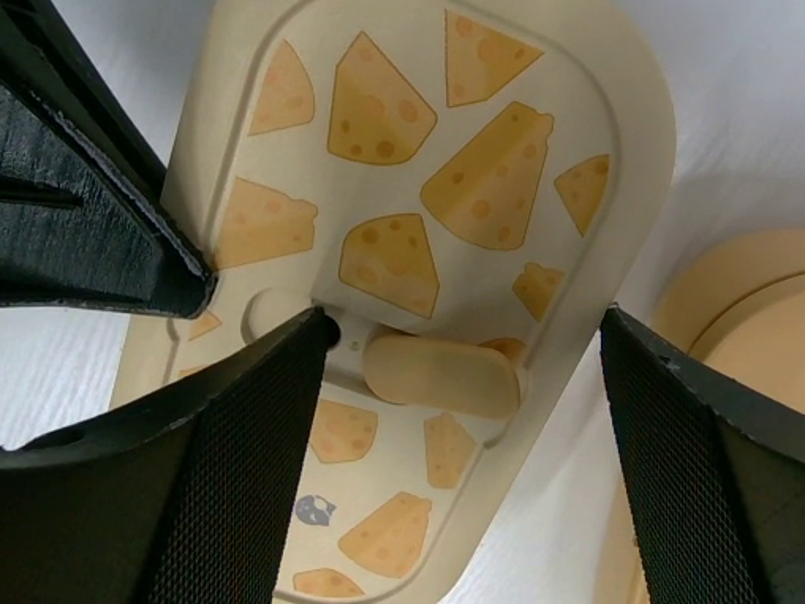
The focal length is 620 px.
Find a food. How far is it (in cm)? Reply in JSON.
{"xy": [483, 193], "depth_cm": 13.7}
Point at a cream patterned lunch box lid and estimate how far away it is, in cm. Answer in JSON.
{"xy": [427, 136], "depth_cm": 13.3}
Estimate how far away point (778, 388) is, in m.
0.147
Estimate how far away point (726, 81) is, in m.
0.173
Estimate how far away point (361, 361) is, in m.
0.151
